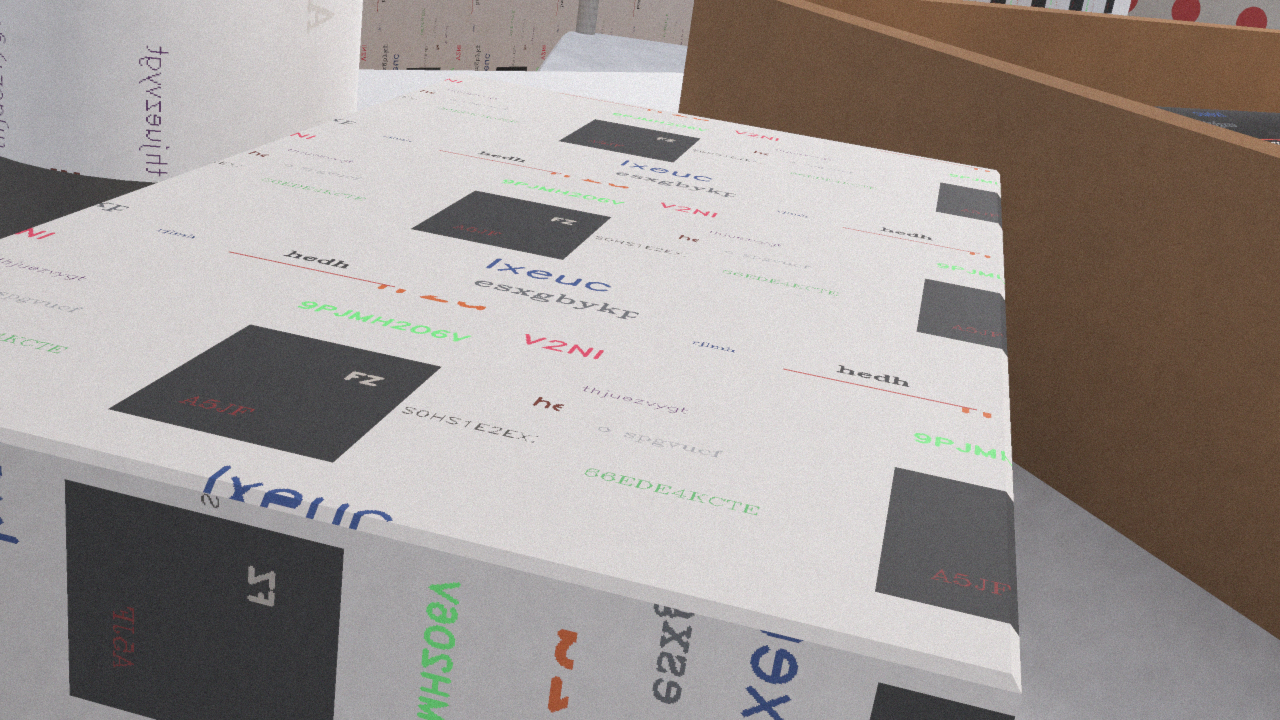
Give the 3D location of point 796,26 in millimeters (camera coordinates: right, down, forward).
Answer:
(40, -85, 344)

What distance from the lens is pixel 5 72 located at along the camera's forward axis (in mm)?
241

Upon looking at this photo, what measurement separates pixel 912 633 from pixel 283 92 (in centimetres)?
19.5

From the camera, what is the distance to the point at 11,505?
0.333 feet

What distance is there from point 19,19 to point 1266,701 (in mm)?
235

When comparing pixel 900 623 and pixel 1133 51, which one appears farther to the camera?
pixel 1133 51

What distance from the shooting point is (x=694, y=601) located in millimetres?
91

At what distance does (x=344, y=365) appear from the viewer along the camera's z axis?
0.120 metres

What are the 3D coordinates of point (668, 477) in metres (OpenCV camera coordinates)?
(0.002, 0.009, 0.107)

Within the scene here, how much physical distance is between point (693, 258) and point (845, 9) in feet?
0.846

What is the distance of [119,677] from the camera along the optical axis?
104mm

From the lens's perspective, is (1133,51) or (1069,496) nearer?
(1069,496)

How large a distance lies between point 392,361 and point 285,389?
0.46 inches

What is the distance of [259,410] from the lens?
109mm

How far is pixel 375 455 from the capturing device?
10.4 cm

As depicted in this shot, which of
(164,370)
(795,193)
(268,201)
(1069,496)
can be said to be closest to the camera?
(164,370)

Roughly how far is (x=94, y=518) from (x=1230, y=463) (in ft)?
0.638

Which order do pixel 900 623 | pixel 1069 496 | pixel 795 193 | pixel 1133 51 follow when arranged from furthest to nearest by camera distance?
pixel 1133 51 > pixel 1069 496 > pixel 795 193 > pixel 900 623

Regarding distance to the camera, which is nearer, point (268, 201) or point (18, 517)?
point (18, 517)

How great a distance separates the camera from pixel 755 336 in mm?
141

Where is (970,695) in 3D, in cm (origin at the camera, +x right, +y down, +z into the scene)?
(2.1, 2.2, 8.8)

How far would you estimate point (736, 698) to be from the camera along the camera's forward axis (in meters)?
0.092

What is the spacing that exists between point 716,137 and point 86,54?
0.363ft
